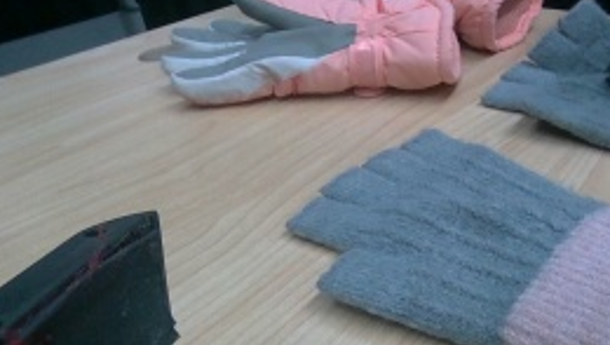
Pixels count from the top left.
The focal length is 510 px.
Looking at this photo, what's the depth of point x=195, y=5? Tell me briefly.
Somewhere near 168.6 centimetres.
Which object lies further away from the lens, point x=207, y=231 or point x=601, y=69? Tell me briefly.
Point x=601, y=69 is the more distant one.
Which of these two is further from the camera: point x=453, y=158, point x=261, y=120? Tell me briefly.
Looks like point x=261, y=120.
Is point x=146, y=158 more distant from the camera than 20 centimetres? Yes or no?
Yes
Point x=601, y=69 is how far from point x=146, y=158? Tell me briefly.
roughly 26.9 centimetres
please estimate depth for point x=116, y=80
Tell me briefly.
Close to 43.2 centimetres.
